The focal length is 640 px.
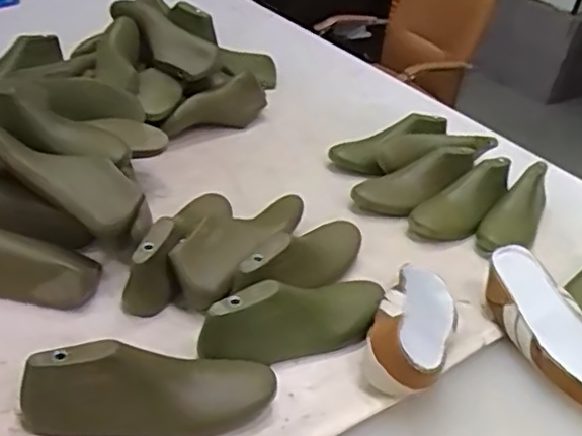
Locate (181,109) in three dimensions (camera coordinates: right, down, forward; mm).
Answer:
(-201, -199, 1185)

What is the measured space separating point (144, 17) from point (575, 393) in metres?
0.90

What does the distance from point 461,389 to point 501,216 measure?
42.5 cm

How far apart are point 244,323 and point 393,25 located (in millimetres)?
2092

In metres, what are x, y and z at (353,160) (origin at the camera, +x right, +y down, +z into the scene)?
(0.120, -0.110, 1.231)

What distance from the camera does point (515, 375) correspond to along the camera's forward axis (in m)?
0.85

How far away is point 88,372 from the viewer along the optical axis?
671 millimetres

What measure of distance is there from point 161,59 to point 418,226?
547 mm

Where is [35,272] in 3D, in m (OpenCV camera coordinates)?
(-0.325, 0.070, 0.819)

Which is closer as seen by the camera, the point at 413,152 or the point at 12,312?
the point at 12,312

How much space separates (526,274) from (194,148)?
2.026ft

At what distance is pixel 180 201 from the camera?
1055mm

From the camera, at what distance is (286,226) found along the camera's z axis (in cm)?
94.5

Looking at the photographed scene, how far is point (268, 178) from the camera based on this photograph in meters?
1.14

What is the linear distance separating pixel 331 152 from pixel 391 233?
22.6 centimetres

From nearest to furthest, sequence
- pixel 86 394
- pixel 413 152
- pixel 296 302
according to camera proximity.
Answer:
pixel 86 394
pixel 296 302
pixel 413 152

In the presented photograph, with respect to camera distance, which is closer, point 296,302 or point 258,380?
point 258,380

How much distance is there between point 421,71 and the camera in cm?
214.1

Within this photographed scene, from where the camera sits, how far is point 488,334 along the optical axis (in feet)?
3.00

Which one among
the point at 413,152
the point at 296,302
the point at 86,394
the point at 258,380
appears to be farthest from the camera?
the point at 413,152

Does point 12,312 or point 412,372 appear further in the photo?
point 12,312

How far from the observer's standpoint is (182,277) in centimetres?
86.8

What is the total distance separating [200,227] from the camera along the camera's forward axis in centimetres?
88.1
